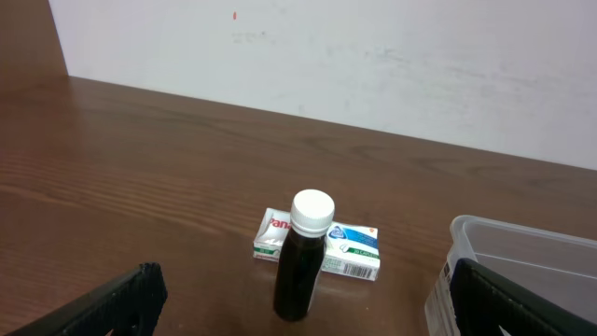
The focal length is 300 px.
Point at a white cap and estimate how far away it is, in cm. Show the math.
Location: (312, 211)
Edge pixels: (307, 236), (316, 190)
Size in pixels = √((316 − 307)² + (236 − 190)²) = 47 px
Real size ≈ 3.3 cm
Distance = focal length × real size / size in pixels = 300 × 3.3 / 47 = 21.1 cm
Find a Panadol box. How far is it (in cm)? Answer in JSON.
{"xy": [351, 259], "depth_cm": 28.0}
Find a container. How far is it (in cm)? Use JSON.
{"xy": [546, 259], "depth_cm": 24.3}
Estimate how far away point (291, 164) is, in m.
0.461
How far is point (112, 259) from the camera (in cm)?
28.0
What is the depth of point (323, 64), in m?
0.565
